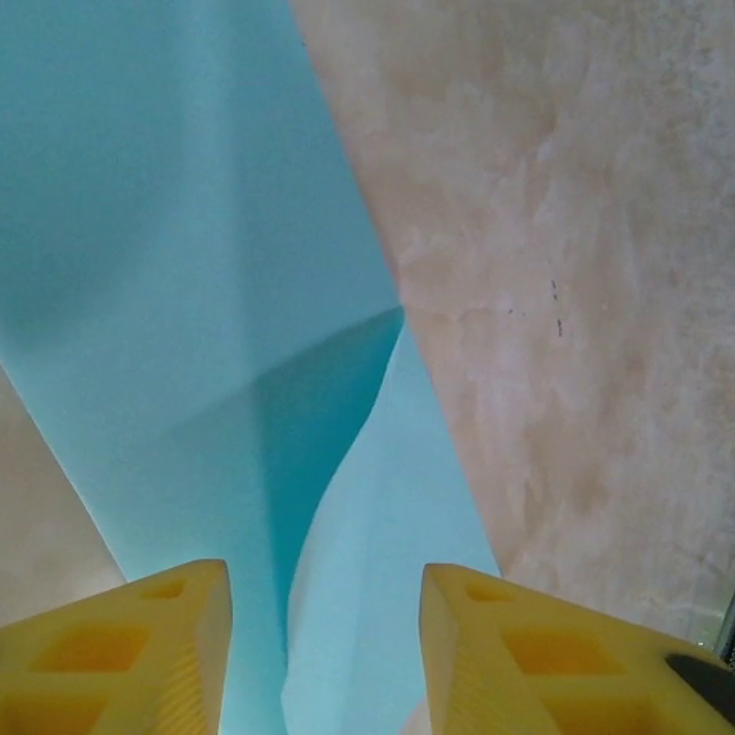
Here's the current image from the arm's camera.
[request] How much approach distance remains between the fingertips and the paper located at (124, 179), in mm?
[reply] 52
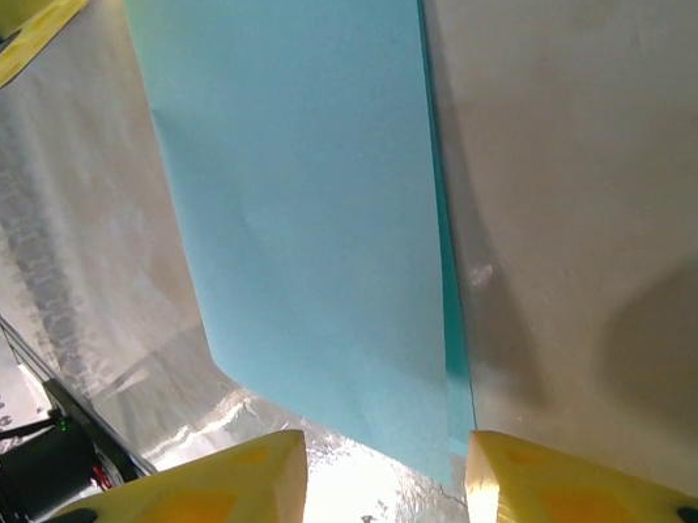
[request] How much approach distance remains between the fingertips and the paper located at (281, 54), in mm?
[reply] 41
